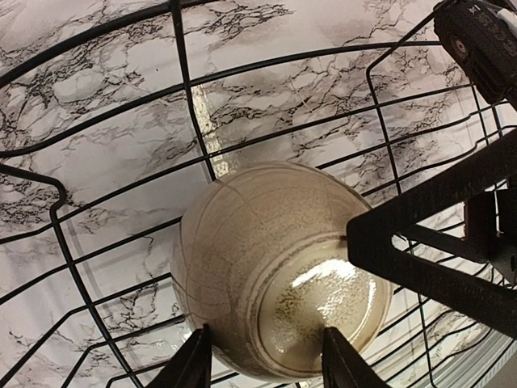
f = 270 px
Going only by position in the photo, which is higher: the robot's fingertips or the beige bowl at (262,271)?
the beige bowl at (262,271)
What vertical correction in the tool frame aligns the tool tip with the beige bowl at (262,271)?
up by 2.6 centimetres
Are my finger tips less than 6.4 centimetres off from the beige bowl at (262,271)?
yes
